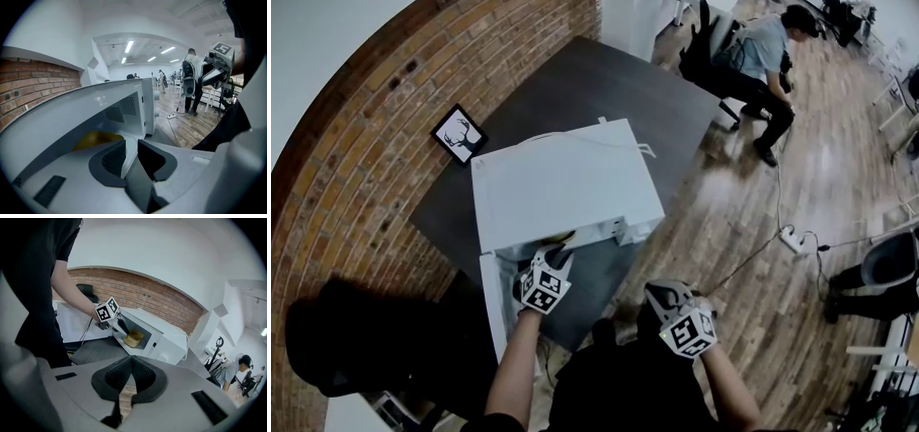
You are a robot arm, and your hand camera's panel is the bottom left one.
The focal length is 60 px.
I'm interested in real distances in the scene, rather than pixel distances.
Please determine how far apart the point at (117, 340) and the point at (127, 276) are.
About 0.835 metres

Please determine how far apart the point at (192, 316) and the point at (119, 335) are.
About 1.221 metres

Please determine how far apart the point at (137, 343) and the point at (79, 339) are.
About 0.378 metres

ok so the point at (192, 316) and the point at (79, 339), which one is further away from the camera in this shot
The point at (192, 316)

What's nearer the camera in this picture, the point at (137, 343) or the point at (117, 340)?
The point at (137, 343)

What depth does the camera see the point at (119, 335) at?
About 0.477 metres

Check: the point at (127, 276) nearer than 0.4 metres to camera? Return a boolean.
False

